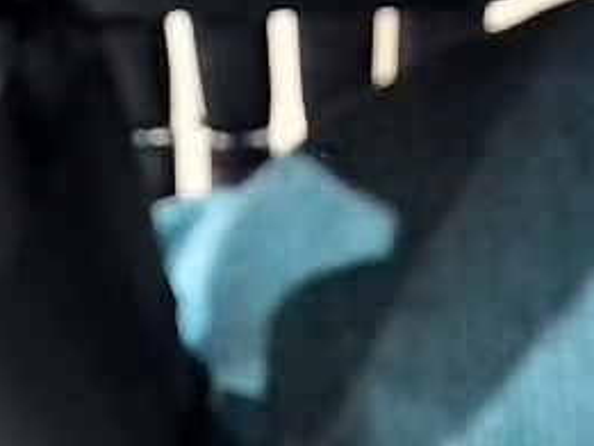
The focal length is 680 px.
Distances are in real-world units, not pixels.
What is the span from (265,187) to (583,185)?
41mm

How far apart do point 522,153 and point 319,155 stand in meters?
0.03

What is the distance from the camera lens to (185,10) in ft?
0.24

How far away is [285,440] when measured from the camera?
86mm

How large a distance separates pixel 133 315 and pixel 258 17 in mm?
36

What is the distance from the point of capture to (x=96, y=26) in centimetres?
7.5

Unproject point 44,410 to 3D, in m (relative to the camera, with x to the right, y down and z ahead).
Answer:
(-0.026, 0.019, 0.073)

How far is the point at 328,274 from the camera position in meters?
0.09

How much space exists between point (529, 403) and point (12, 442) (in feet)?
0.18

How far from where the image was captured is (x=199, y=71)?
129 mm

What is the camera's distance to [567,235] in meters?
0.07

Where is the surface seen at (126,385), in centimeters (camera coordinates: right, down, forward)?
(-1.9, 1.8, 7.9)

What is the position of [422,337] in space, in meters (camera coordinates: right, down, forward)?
(0.014, 0.013, 0.079)

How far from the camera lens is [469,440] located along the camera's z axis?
0.08 metres

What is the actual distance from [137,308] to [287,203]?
0.077ft

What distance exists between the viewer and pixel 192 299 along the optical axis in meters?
0.09

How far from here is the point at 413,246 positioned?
0.08m

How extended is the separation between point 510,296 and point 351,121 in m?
0.03
